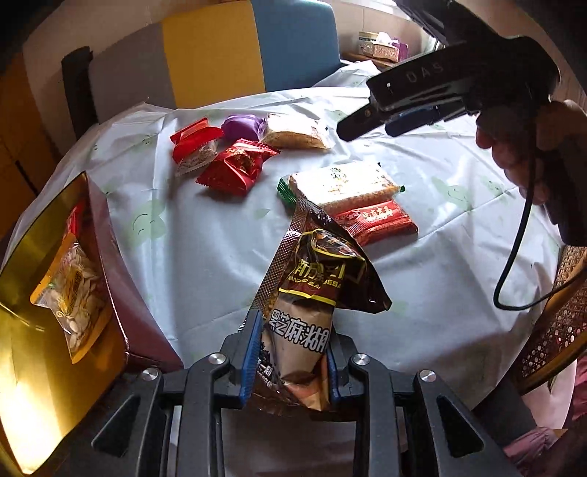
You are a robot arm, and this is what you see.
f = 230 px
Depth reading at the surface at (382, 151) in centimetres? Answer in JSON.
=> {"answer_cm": 24.1}
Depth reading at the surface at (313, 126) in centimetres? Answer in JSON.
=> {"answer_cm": 23.9}
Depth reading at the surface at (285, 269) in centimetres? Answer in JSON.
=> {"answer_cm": 10.7}
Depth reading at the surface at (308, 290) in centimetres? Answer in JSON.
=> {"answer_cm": 9.4}
